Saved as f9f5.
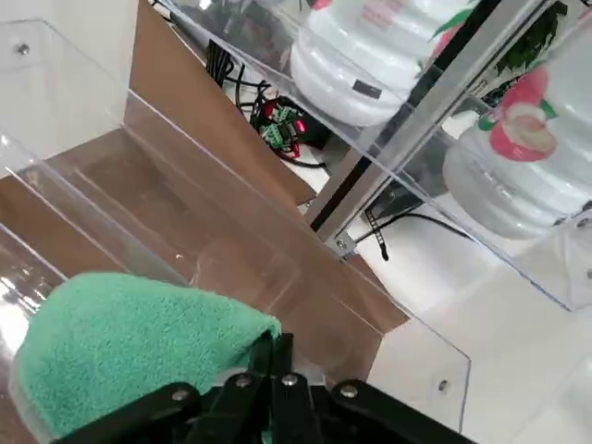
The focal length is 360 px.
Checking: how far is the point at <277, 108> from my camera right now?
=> 49.4 centimetres
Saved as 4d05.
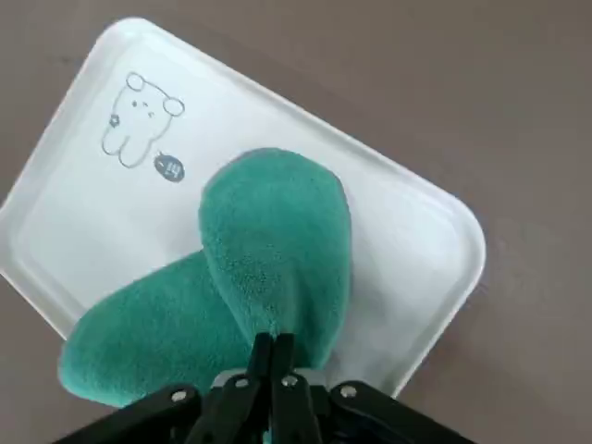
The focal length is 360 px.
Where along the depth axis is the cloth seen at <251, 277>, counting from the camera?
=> 16.0 centimetres
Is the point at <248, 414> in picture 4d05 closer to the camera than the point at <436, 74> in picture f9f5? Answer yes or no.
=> Yes
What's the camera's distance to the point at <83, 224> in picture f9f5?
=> 29.2 centimetres
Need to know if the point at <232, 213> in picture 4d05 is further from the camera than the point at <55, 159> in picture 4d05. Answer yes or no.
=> No
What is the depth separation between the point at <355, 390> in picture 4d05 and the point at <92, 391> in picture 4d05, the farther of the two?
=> 5.3 centimetres
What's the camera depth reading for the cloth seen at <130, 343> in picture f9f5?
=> 14.2 centimetres
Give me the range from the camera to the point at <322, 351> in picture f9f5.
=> 31.6 centimetres
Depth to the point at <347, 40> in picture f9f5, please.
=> 14.8 centimetres
